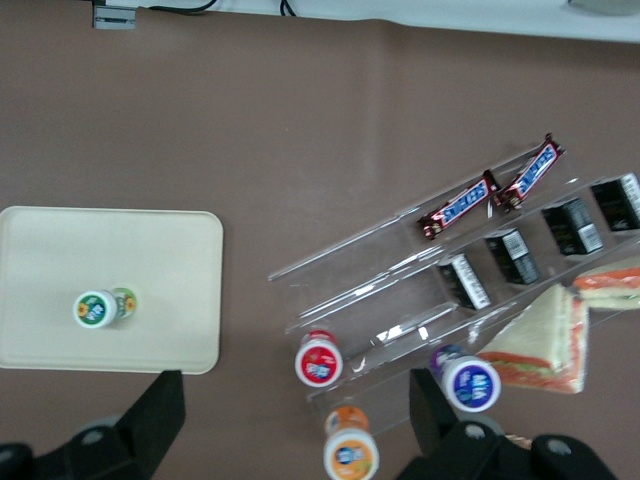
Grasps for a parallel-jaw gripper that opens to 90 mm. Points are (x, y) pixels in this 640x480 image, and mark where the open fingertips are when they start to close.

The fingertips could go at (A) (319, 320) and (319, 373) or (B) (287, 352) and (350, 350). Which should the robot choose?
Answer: B

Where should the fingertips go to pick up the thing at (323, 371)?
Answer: [[289, 355], [349, 360]]

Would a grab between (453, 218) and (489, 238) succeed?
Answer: No

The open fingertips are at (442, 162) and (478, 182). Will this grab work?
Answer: No

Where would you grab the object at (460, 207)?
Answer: [[445, 194], [465, 219]]

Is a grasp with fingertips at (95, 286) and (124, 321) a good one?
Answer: Yes

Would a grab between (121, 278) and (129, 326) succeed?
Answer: No

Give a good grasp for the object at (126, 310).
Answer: [[100, 283], [108, 331]]

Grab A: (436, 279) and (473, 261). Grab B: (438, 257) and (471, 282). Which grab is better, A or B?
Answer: A

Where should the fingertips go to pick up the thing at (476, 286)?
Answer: [[434, 264], [481, 310]]

